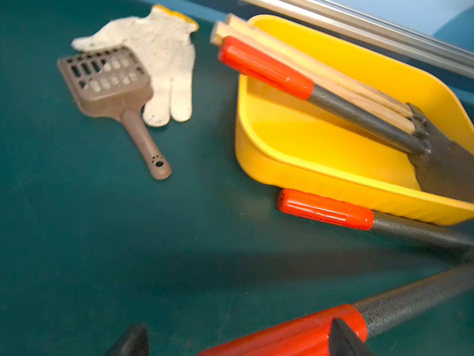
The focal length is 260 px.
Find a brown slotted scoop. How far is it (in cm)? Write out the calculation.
Pixel: (108, 80)
Endpoints: (94, 52), (158, 179)
Apparent span = √((158 − 94)² + (179 − 52)²) = 142 px
Real span ≈ 16.4 cm
Depth = focal length × real span / apparent span = 260 × 16.4 / 142 = 30.0 cm
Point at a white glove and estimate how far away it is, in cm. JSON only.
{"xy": [157, 34], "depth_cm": 37.1}
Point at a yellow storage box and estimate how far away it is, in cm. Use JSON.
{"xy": [310, 148], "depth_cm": 35.5}
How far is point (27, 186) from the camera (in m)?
0.236
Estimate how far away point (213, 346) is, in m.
0.216
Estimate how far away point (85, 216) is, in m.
0.237
